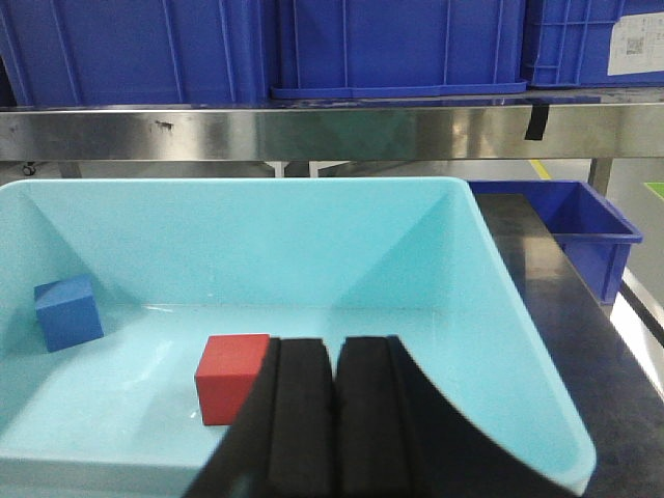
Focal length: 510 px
Say whether the spot at pixel (550,248) is located less than 30 centimetres from the camera that shot this. (Y/N)
=> N
How far is the spot at pixel (466,357) from me, looking through this camera (cm)? Reply in plain English.
=> Its depth is about 28.4 centimetres.
Looking at this photo, what's the depth of the spot at pixel (474,410) (cm)? Reply in plain English.
=> 26.3 centimetres from the camera.
Which is closer to where the photo was taken from, the spot at pixel (315,189) or the spot at pixel (374,146)? Reply in plain English.
=> That would be the spot at pixel (315,189).
